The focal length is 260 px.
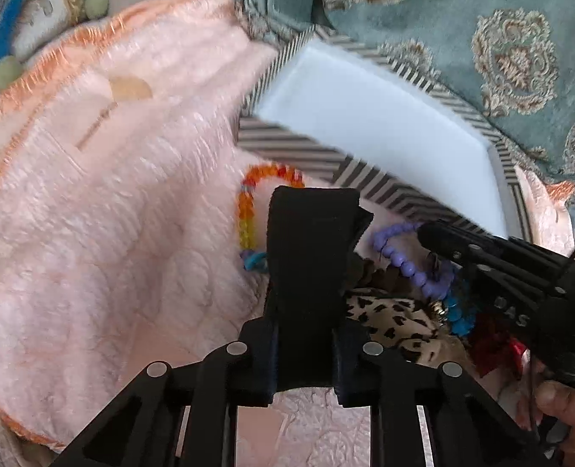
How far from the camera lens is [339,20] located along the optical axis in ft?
0.970

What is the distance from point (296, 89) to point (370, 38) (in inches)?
7.91

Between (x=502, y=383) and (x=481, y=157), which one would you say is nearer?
(x=502, y=383)

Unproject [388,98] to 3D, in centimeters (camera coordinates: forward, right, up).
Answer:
(28.0, 12.4, 17.0)

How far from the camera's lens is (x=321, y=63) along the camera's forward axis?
0.908 feet

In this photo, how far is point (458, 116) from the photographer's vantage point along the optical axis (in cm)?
29.8

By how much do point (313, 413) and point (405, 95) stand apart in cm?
37.0

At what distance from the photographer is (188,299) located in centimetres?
13.3

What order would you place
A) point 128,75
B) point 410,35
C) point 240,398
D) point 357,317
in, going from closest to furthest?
point 240,398
point 357,317
point 128,75
point 410,35

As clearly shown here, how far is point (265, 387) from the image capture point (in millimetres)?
66

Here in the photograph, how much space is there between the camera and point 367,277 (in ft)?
0.493

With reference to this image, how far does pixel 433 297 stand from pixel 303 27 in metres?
0.366

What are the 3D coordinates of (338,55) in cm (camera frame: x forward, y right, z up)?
(28.8, 6.4, 23.9)

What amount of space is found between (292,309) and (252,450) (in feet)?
0.297

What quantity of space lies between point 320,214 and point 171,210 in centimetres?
8.5

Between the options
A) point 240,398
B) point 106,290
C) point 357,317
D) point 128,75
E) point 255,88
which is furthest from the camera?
point 128,75

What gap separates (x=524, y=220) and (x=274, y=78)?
1.071 feet

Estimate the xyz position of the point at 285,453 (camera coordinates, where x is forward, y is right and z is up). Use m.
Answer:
(0.108, -0.003, -0.121)

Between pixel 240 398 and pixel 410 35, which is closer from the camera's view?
pixel 240 398

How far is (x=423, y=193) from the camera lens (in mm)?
171

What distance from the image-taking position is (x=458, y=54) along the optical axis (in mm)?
279

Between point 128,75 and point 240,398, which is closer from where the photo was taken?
point 240,398

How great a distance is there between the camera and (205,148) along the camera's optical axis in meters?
0.165
